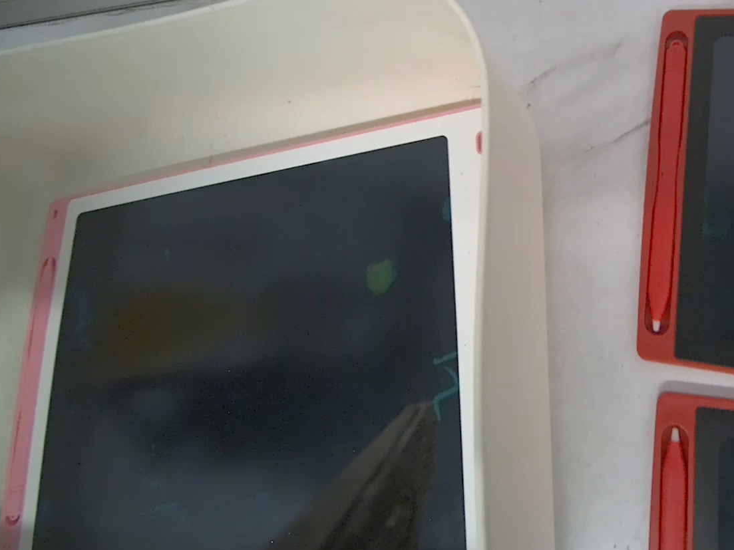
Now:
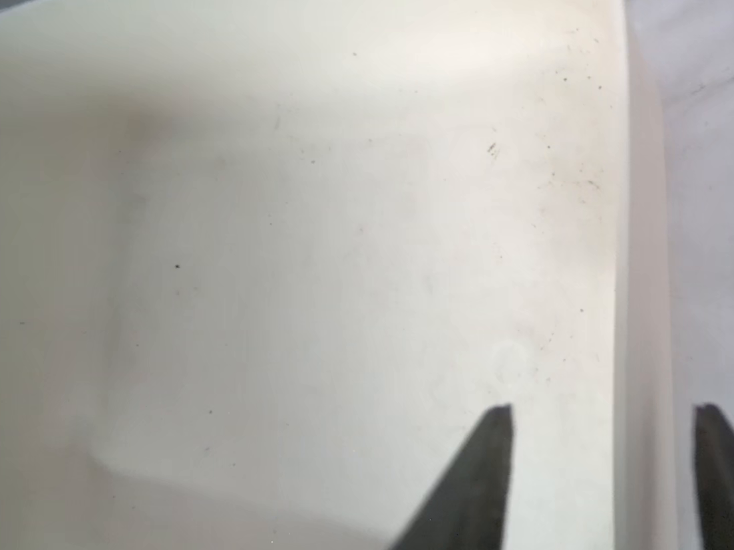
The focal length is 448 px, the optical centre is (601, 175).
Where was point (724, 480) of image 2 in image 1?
on the gripper
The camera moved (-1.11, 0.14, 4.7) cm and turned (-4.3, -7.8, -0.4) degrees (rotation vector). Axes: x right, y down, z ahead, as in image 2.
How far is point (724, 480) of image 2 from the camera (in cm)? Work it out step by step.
Same point in image 1: it moves with the camera, so can't triangulate
Estimated depth ≈ 7.3 cm
